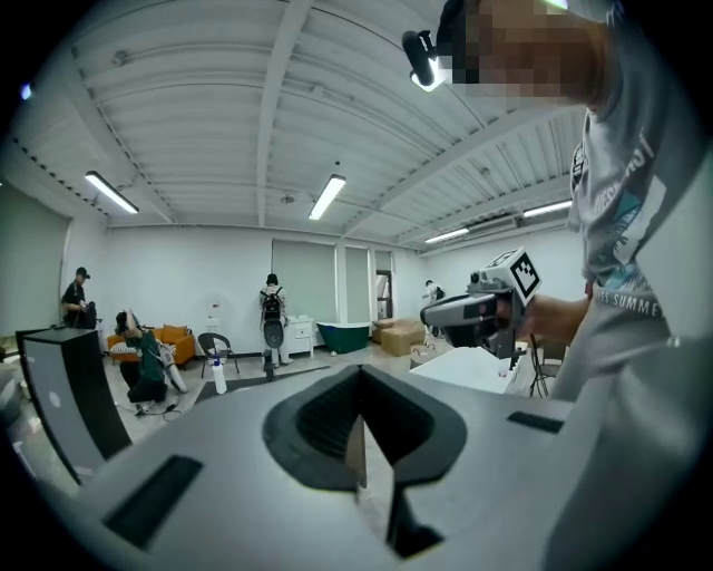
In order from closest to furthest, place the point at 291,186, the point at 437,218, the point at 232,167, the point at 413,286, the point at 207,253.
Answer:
the point at 232,167 < the point at 291,186 < the point at 207,253 < the point at 437,218 < the point at 413,286

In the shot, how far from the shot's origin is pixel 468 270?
4182 mm

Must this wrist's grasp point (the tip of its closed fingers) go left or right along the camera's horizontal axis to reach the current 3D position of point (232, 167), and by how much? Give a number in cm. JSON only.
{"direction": "left", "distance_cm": 155.2}

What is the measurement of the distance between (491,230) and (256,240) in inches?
203.51

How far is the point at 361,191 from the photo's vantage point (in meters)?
2.406

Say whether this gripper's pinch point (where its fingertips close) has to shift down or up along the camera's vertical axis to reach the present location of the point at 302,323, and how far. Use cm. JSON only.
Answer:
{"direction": "down", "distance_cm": 69.4}

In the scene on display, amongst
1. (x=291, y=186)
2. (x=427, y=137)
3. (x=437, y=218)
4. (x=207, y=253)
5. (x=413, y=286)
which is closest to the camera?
(x=427, y=137)

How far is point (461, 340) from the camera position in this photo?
0.243 meters

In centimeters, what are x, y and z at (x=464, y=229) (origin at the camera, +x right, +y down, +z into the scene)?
(228.3, -116.2, 313.3)

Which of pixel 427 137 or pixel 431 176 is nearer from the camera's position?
pixel 427 137

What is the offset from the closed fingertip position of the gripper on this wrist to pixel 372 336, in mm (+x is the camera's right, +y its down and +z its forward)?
(372, 1233, 3849)

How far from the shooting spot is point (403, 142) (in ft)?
4.721

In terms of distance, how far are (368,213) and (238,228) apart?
8.572ft

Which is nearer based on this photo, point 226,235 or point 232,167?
point 232,167

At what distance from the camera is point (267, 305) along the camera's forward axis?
248.1cm

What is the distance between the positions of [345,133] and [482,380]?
2.498m

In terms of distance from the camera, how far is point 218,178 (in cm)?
165.7

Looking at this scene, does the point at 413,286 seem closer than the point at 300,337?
No

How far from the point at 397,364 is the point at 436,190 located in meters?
2.932

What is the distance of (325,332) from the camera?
3.253 meters

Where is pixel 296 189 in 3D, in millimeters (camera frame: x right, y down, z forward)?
(-897, -1411, 2228)

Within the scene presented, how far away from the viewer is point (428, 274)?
5.339 m

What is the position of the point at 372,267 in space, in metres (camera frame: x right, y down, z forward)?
(0.421, -0.444, 4.479)

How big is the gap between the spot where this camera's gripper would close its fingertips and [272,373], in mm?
982

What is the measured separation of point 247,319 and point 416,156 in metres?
3.800

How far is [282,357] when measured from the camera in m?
2.588

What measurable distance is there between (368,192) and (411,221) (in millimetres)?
1461
